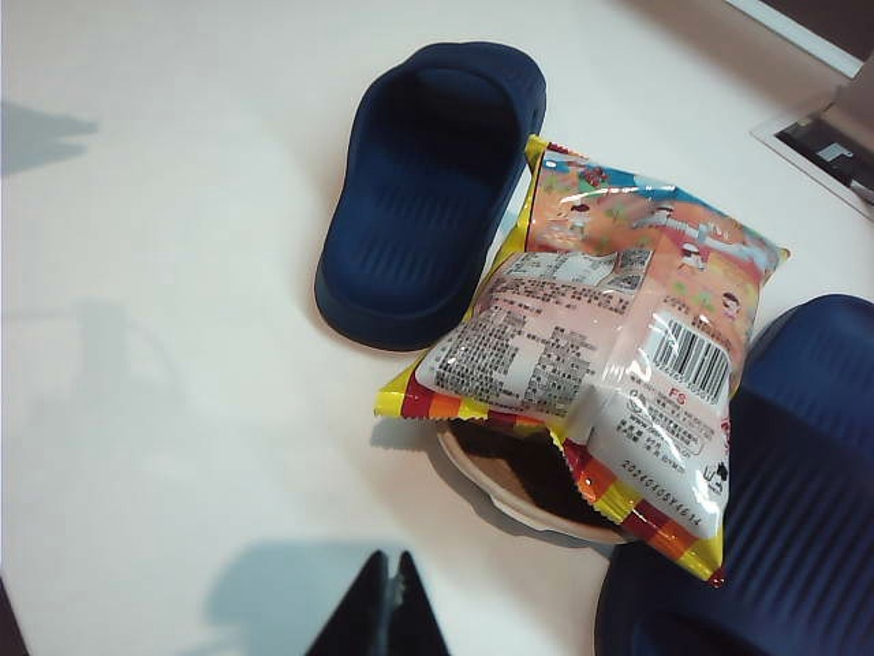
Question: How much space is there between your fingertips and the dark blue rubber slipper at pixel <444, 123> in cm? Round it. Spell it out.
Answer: thirty-six centimetres

